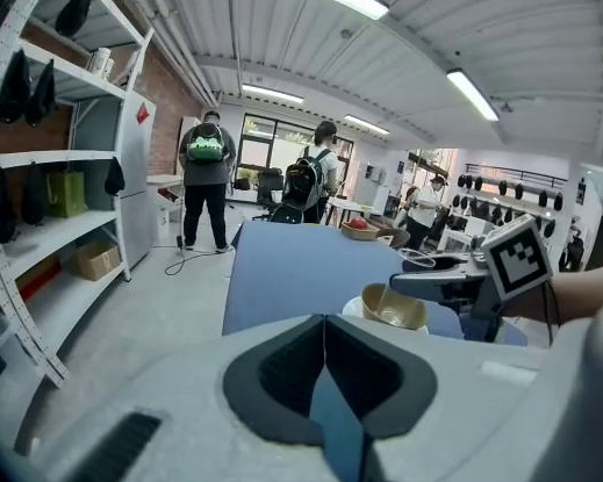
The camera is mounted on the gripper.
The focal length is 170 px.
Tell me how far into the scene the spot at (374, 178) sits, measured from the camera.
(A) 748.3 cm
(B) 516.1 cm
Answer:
(B)
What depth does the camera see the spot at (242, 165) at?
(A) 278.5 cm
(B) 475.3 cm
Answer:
(B)
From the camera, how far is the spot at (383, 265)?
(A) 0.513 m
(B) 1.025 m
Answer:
(A)
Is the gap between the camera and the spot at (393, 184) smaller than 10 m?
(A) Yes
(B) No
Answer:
(A)
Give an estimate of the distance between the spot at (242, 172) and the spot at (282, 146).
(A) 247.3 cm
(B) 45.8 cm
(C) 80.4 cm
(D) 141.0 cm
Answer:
(D)
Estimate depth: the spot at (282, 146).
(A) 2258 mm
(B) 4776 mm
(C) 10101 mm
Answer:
(B)
